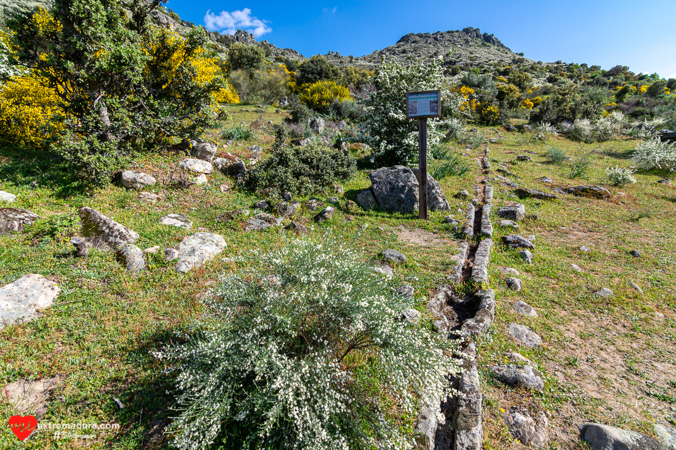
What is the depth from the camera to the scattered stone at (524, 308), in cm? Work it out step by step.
Opposite edges: (514, 303), (537, 316)
Actual size across the line of sight ~ 39.7 cm
Apparent size = sqrt((537 - 514)**2 + (316 - 303)**2) = 26 px
Focal length ~ 280 px
Depth = focal length * actual size / apparent size = 280 * 39.7 / 26 = 427.5 cm
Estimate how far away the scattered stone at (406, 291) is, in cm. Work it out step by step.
Opposite edges: (396, 289), (414, 289)
Actual size across the line of sight ~ 28.0 cm
Apparent size = 414 - 396 = 18 px
Depth = focal length * actual size / apparent size = 280 * 28.0 / 18 = 435.6 cm
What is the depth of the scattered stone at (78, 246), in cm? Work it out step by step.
Opposite edges: (75, 236), (83, 256)
Actual size across the line of sight ~ 34.3 cm
Apparent size = sqrt((83 - 75)**2 + (256 - 236)**2) = 22 px
Depth = focal length * actual size / apparent size = 280 * 34.3 / 22 = 436.5 cm
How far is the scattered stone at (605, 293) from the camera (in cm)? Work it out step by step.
Opposite edges: (594, 294), (612, 290)
Actual size across the line of sight ~ 30.1 cm
Apparent size = sqrt((612 - 594)**2 + (294 - 290)**2) = 18 px
Depth = focal length * actual size / apparent size = 280 * 30.1 / 18 = 468.2 cm
